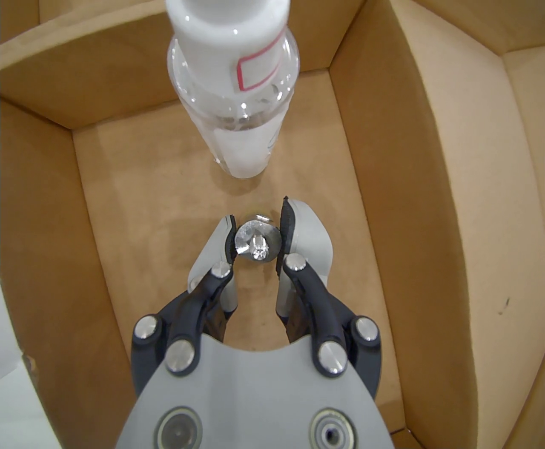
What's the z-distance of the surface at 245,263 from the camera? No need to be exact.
That's 15 centimetres.
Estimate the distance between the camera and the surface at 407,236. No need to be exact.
Its depth is about 12 centimetres.
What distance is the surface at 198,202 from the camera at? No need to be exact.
About 15 centimetres from the camera.
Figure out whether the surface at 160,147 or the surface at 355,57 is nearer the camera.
Looks like the surface at 355,57.
